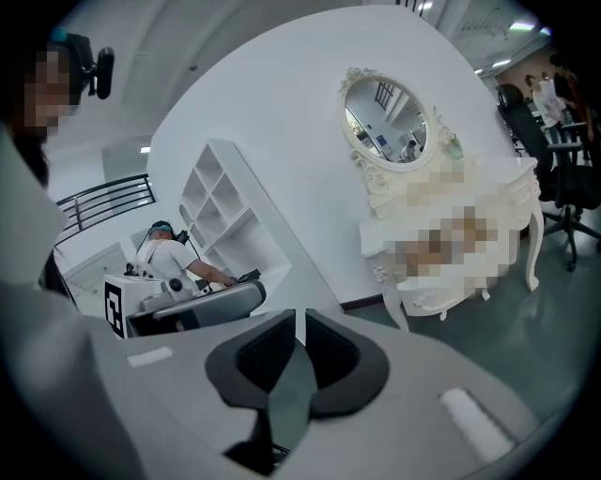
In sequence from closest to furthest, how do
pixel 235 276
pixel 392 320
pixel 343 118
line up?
pixel 343 118 < pixel 392 320 < pixel 235 276

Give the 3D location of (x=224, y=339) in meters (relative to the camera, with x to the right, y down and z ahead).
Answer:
(-0.036, 0.048, 0.055)

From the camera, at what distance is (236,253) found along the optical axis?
1.343 m

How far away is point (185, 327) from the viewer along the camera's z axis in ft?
0.280

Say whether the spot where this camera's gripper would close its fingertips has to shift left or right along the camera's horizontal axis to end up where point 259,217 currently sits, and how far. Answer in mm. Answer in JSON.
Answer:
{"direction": "left", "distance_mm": 269}

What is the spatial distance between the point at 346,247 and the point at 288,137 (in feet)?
2.929

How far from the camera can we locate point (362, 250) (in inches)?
22.13

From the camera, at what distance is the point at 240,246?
1.372 meters

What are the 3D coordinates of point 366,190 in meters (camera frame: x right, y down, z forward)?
(0.410, -0.308, 0.814)

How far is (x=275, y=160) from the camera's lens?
957 millimetres

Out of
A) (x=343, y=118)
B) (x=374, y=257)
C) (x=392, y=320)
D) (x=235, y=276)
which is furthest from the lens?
(x=235, y=276)

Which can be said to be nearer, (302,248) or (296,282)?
(296,282)

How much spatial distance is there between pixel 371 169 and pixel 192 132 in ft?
5.893

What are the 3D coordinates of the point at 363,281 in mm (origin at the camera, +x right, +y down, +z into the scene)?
(522, 348, 1098)

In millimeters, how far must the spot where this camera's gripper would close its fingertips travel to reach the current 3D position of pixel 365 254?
495

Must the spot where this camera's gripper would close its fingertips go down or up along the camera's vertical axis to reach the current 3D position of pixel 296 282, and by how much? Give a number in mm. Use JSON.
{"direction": "down", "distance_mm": 242}

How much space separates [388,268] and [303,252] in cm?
70.5

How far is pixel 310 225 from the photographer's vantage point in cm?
106.8

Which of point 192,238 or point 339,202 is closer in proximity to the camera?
point 339,202

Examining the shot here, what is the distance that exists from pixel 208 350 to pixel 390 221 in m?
0.774

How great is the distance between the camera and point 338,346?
6.6cm

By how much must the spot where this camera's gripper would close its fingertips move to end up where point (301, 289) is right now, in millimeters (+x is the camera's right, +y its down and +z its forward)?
(14, 295, 863)

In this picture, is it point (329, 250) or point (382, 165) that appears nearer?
point (382, 165)

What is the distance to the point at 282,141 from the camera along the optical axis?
881 mm

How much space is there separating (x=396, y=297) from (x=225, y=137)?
1676 millimetres

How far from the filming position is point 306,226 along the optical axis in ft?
3.553

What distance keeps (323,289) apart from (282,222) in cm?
65.8
